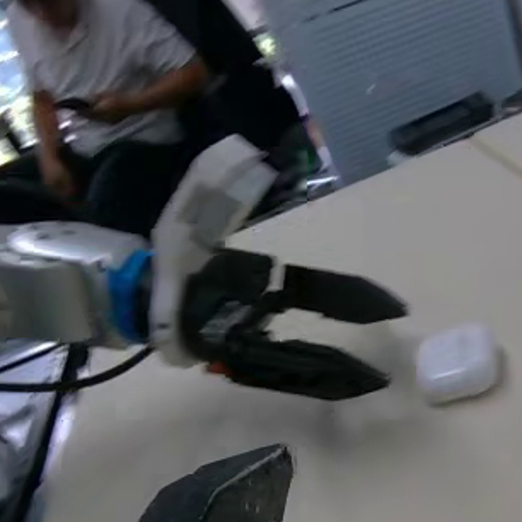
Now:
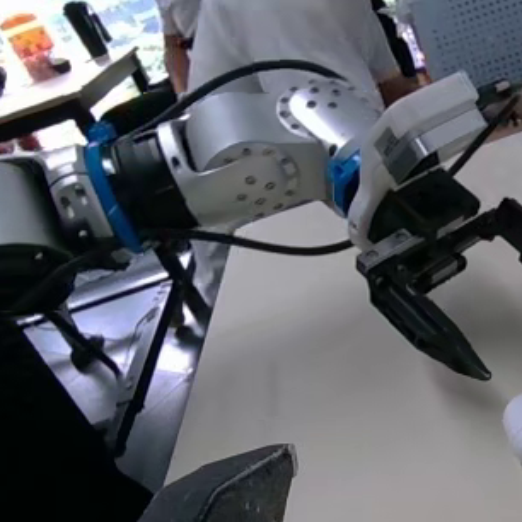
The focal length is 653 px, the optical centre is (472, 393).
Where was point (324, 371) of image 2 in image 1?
[207, 414]
